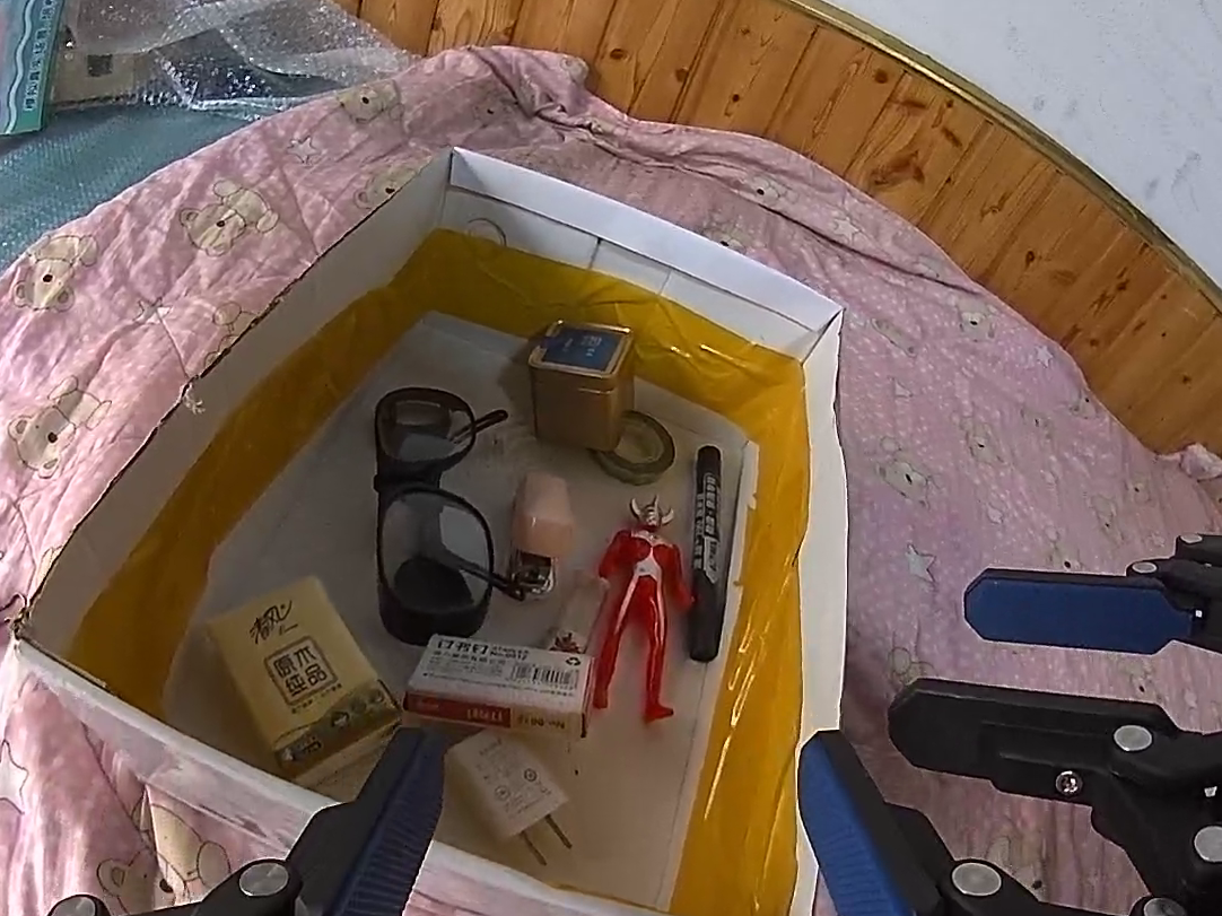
Question: If a card slides sideways across the lens and the tissue pack at (x=297, y=671) is still visible after the tape roll at (x=638, y=451) is hidden, which side did the card come from, right or left?
Answer: right

Question: If every pixel's x is replaced by image width minus x, does the tissue pack at (x=297, y=671) then sit to the right or left of the white plug at (x=512, y=795)?
Answer: right

